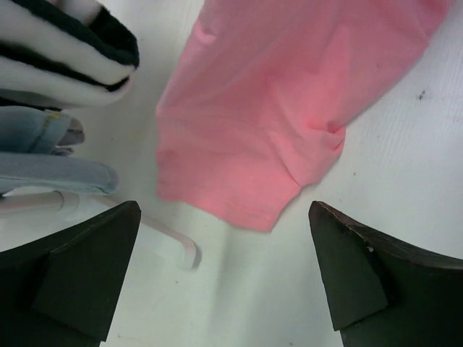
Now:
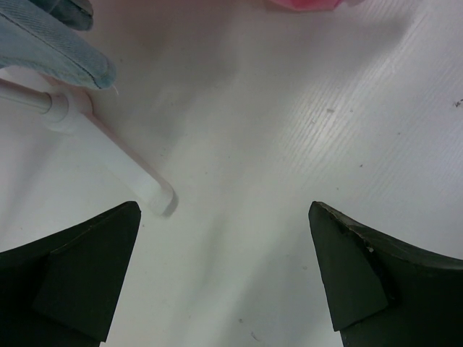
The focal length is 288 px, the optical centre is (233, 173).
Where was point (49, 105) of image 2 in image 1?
[62, 202]
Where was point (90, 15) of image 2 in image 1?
[81, 131]
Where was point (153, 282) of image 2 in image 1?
[200, 332]
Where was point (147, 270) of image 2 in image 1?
[192, 322]
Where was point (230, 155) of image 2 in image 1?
[235, 198]
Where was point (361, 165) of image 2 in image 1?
[354, 174]
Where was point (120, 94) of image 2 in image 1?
[120, 171]
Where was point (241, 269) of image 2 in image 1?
[276, 297]
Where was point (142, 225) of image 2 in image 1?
[175, 282]
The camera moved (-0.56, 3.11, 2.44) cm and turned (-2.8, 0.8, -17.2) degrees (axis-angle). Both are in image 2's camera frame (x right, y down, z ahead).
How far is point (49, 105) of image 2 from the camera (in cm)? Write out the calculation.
Same point in image 1: (62, 202)
Lens distortion: small
With the camera's turn undone = (62, 202) rotated by (2.8, -0.8, 17.2) degrees = (58, 135)
Parallax in y = 135 - 105 = 30 px
Pixels from centre = 135 - 173 = -38 px
Depth = (focal length * move down - pixels from centre * move ahead) / parallax = (288 * 3.11 - (-38) * 2.44) / 30 = (895.68 - (-92.72)) / 30 = 988.4 / 30 = 32.9 cm
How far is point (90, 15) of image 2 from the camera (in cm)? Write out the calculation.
Same point in image 1: (81, 131)
Lens distortion: small
With the camera's turn undone = (81, 131) rotated by (2.8, -0.8, 17.2) degrees = (96, 72)
Parallax in y = 72 - 15 = 57 px
Pixels from centre = 72 - 173 = -101 px
Depth = (focal length * move down - pixels from centre * move ahead) / parallax = (288 * 3.11 - (-101) * 2.44) / 57 = (895.68 - (-246.44)) / 57 = 1142.12 / 57 = 20.0 cm
